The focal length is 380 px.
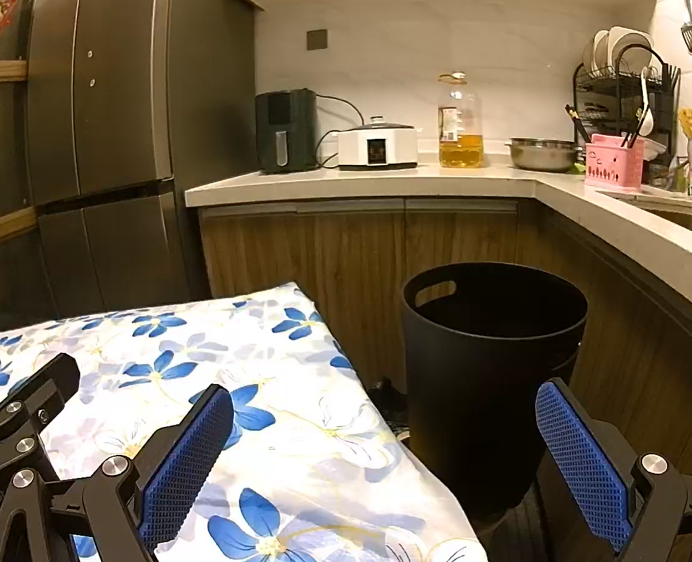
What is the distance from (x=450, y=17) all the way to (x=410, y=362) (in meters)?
1.399

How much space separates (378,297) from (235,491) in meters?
0.821

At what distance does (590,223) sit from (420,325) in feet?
1.227

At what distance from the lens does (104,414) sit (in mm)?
336

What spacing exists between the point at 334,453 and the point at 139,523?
268 millimetres

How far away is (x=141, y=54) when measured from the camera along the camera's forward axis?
0.789m

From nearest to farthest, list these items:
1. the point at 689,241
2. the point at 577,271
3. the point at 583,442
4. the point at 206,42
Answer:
1. the point at 583,442
2. the point at 689,241
3. the point at 577,271
4. the point at 206,42

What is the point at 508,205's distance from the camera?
899mm

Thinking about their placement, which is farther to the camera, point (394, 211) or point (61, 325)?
point (394, 211)

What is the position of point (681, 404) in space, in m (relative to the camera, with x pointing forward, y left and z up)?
(0.280, -0.369, -0.141)

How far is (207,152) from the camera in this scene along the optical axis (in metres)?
1.144

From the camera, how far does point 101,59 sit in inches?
31.77

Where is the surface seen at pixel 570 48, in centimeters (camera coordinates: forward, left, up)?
(111.3, -87.7, 94.8)

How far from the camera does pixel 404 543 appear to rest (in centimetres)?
21.2

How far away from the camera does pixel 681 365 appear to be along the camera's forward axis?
0.291 meters

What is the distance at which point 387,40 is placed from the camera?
1272 millimetres

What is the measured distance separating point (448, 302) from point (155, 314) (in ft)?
1.558

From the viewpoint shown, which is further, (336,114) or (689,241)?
(336,114)

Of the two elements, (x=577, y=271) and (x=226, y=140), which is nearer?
(x=577, y=271)

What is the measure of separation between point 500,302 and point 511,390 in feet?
0.680

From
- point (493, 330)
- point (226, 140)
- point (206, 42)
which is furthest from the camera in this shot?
point (226, 140)

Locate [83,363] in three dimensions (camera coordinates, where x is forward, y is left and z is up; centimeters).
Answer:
(42.9, 37.1, -11.3)

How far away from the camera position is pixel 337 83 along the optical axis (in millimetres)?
1367
